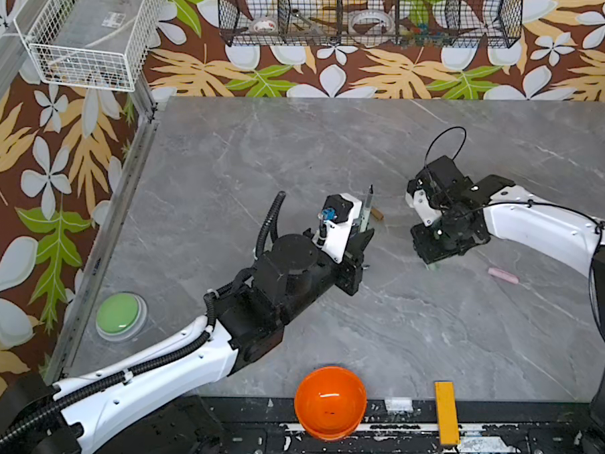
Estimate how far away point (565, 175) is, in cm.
110.3
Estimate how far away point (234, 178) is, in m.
1.100
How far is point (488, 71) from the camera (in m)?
1.190
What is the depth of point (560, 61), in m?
1.168
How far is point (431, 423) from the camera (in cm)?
79.8
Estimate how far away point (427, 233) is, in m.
0.838
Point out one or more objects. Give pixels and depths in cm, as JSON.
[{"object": "orange bowl", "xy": [331, 402], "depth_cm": 78.2}, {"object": "yellow block", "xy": [445, 391], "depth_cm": 80.9}, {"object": "green push button", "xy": [121, 316], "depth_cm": 87.7}, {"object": "black base rail", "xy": [253, 439], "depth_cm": 76.7}]
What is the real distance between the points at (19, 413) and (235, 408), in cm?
45.2
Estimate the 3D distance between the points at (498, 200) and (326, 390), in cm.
42.6
